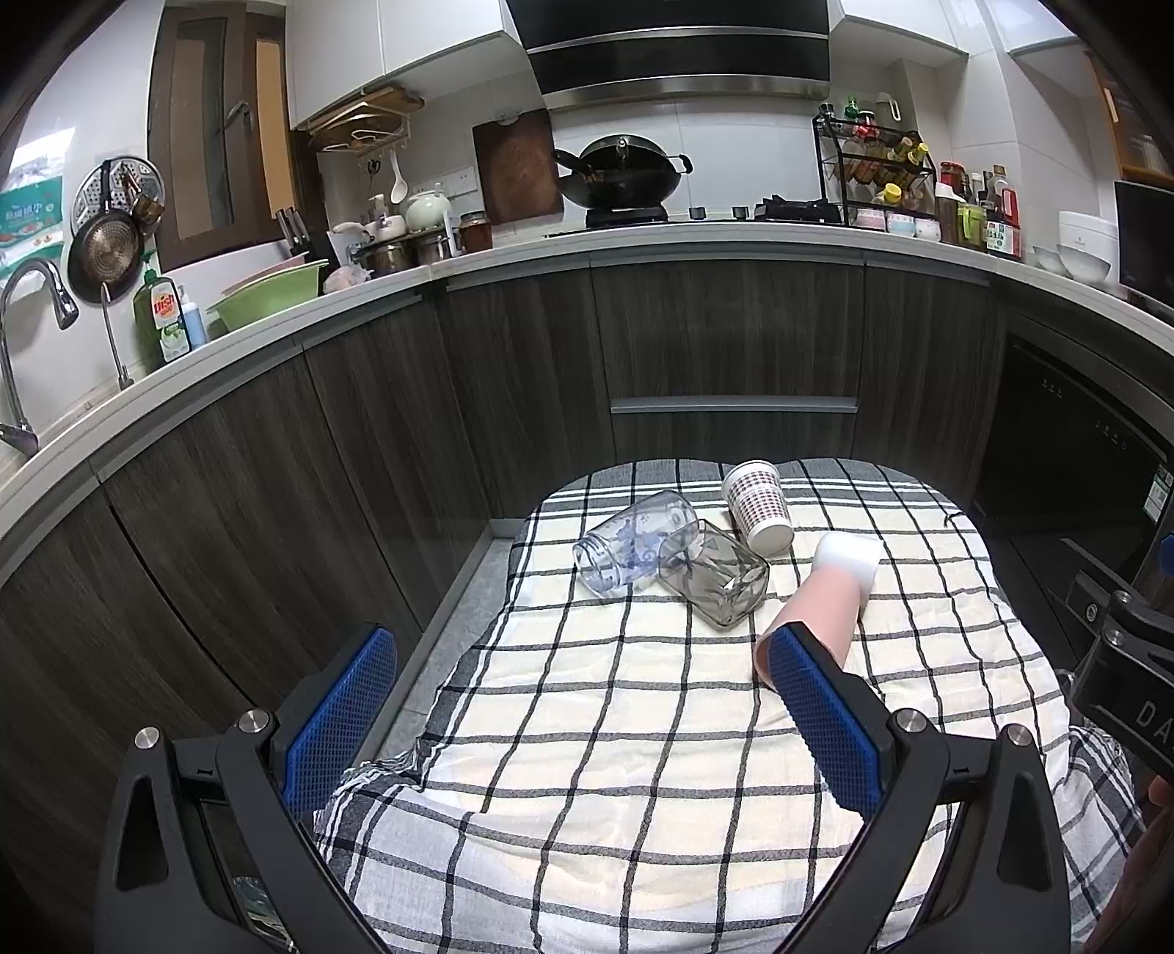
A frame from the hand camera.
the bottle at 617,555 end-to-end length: 132mm
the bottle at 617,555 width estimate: 73mm
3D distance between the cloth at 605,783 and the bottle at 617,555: 210mm
